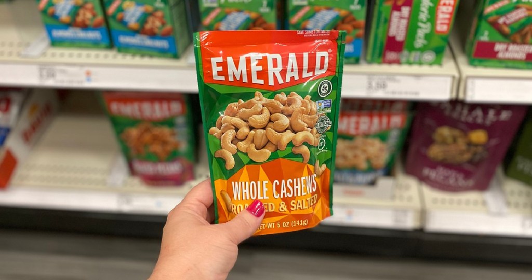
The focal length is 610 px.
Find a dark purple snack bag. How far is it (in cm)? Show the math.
Position in the image: (461, 143)
Endpoints: (406, 166), (526, 111)
Apparent size = sqrt((526 - 406)**2 + (166 - 111)**2) = 132 px
True size ~ 20.2 cm
Depth = focal length * true size / apparent size = 610 * 20.2 / 132 = 93.3 cm
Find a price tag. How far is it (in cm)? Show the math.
Position in the image: (398, 87)
Endpoints: (342, 86), (451, 88)
Apparent size = sqrt((451 - 342)**2 + (88 - 86)**2) = 109 px
True size ~ 14.5 cm
Depth = focal length * true size / apparent size = 610 * 14.5 / 109 = 81.1 cm
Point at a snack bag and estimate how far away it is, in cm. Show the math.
Position in the image: (270, 122)
Endpoints: (266, 30), (279, 232)
Apparent size = sqrt((279 - 266)**2 + (232 - 30)**2) = 202 px
True size ~ 23.1 cm
Depth = focal length * true size / apparent size = 610 * 23.1 / 202 = 69.8 cm
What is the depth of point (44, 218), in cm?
110.5
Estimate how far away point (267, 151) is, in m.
0.708
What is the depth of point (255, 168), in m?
0.715
